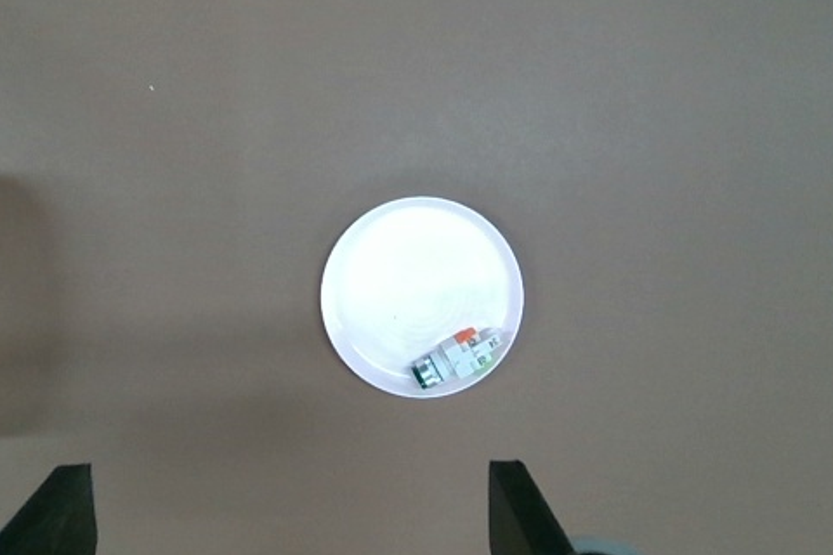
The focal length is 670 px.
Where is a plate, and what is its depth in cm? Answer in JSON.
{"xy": [422, 271], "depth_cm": 62.7}
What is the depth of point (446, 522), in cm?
63.5
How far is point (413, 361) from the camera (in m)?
0.628
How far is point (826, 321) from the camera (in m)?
0.615
